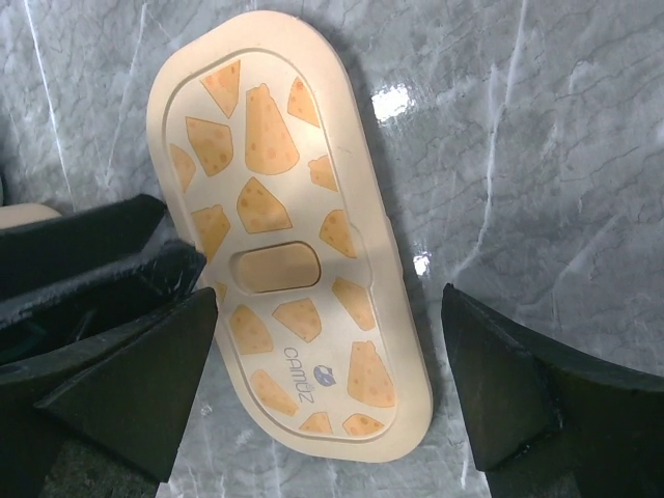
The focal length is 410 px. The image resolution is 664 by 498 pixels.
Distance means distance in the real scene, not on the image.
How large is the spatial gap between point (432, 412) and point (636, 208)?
0.101 metres

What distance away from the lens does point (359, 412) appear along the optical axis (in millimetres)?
173

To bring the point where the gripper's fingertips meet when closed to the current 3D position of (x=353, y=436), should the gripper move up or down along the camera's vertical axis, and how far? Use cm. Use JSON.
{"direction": "down", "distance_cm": 6.5}

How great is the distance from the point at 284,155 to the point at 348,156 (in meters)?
0.026

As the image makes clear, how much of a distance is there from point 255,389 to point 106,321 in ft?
0.297

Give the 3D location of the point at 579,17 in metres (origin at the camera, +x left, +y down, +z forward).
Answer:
(-0.065, -0.063, 0.110)

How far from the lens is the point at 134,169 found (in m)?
0.205

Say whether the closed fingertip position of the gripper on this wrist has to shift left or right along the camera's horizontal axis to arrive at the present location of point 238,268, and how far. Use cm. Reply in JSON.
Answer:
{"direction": "left", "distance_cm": 3.9}

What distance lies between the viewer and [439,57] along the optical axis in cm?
12.8

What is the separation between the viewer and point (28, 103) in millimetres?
228

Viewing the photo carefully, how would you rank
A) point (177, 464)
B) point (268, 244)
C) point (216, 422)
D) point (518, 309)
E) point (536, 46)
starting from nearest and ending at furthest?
point (536, 46)
point (518, 309)
point (268, 244)
point (216, 422)
point (177, 464)

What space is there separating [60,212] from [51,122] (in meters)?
0.053

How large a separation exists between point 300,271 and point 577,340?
0.102 metres

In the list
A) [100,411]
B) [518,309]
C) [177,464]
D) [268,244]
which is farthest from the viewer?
[177,464]

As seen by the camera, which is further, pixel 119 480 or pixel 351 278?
pixel 351 278

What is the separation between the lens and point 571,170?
0.122 meters

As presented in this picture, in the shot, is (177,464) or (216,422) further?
(177,464)

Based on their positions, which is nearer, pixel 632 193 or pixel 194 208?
pixel 632 193

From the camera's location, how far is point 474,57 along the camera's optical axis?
0.124m

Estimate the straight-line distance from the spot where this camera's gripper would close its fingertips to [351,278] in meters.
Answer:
0.013

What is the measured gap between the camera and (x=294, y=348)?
17.9 centimetres

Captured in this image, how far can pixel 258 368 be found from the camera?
0.631ft

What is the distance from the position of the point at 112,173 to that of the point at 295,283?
0.124 metres

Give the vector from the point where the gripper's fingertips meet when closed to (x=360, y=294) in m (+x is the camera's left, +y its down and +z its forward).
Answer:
(-0.013, -0.001, 0.006)

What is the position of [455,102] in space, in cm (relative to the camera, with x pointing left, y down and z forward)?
(-3.7, -4.6, 13.0)

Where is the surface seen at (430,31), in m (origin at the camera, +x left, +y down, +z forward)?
(-0.028, -0.068, 0.127)

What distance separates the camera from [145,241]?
7.82 inches
